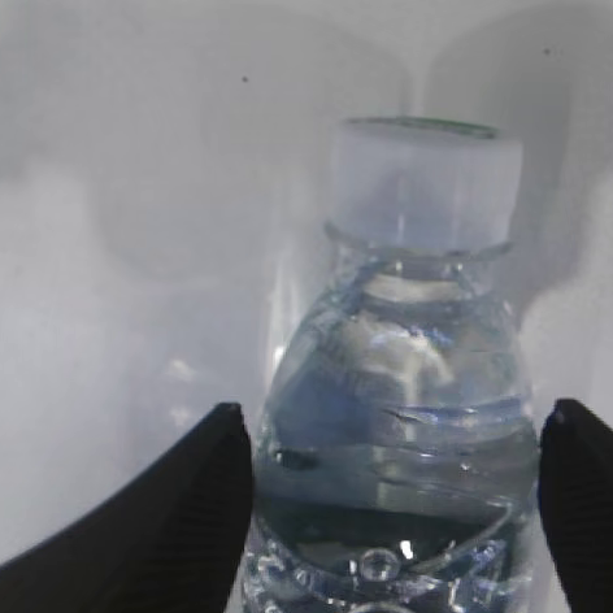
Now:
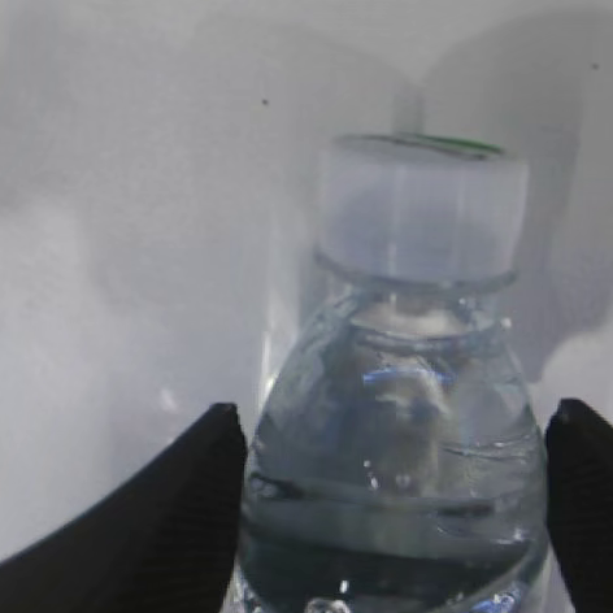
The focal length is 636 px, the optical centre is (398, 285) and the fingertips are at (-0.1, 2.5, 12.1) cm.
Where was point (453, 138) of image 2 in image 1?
[451, 120]
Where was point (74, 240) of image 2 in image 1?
[75, 215]
